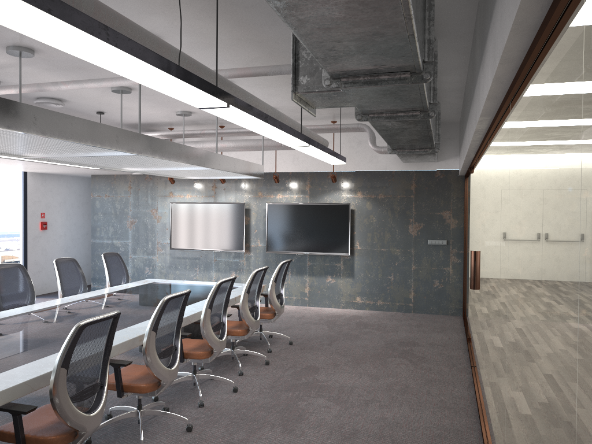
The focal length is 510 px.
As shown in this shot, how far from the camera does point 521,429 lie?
225cm

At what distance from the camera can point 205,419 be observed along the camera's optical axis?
4406 millimetres

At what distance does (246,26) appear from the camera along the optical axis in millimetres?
4334

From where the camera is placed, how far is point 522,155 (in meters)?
2.34

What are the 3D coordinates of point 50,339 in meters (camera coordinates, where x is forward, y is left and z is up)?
(4.12, 1.97, -0.95)

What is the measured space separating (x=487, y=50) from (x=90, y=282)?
449 inches

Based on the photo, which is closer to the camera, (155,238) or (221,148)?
(221,148)

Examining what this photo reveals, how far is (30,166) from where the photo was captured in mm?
8890

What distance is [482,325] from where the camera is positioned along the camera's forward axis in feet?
15.3

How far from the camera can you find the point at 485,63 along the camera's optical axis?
300 centimetres

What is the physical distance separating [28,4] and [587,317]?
6.26 feet

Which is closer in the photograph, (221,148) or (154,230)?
(221,148)

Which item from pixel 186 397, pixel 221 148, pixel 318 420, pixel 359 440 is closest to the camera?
pixel 359 440

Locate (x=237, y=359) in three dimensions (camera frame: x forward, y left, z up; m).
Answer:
(5.73, 0.66, -1.54)

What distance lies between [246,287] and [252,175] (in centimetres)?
218

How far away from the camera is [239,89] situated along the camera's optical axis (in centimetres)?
455

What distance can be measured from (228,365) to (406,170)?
16.2 feet

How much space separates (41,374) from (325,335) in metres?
4.74

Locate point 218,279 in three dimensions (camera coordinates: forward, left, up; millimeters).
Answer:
(10174, 1532, -1142)

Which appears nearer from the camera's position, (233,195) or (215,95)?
(215,95)

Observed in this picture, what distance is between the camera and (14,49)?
4.89 m

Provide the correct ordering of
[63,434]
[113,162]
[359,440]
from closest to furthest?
1. [63,434]
2. [359,440]
3. [113,162]

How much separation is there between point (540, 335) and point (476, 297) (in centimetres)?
389
